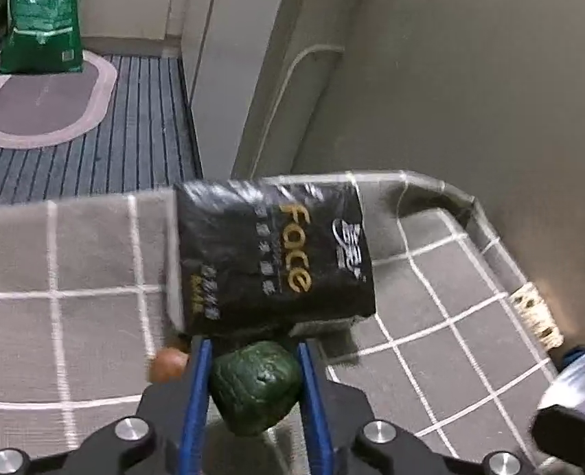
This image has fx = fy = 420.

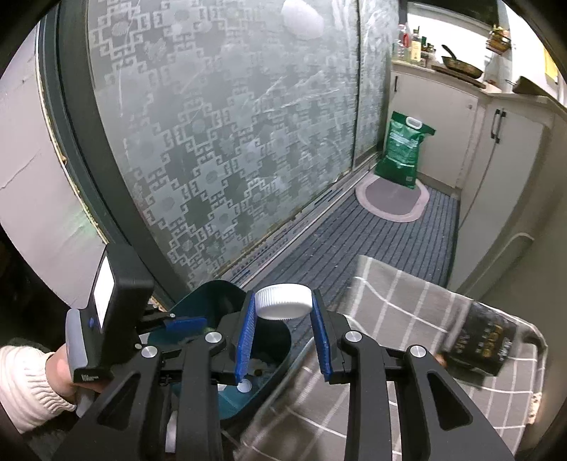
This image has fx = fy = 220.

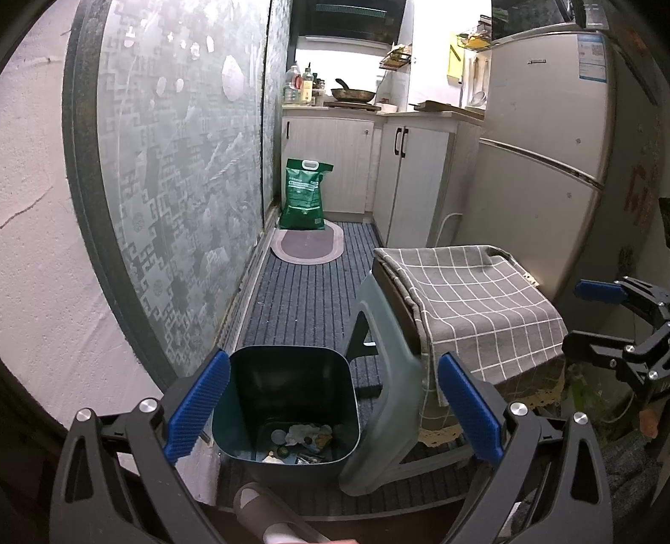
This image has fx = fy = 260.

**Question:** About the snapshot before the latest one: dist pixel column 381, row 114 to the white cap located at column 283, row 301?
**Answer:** 146.9 cm.

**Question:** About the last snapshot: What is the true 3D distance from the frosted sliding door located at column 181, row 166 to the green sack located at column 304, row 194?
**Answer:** 110.2 cm.

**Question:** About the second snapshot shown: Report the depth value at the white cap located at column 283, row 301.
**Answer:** 10.1 cm.

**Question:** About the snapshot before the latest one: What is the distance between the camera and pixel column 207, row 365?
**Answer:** 6.3 cm.

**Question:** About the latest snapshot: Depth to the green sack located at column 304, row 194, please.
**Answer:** 146.1 cm.

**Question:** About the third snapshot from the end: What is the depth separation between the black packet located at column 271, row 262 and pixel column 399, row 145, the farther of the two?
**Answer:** 20.9 cm.

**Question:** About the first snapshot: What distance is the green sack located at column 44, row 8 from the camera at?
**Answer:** 90.9 cm.

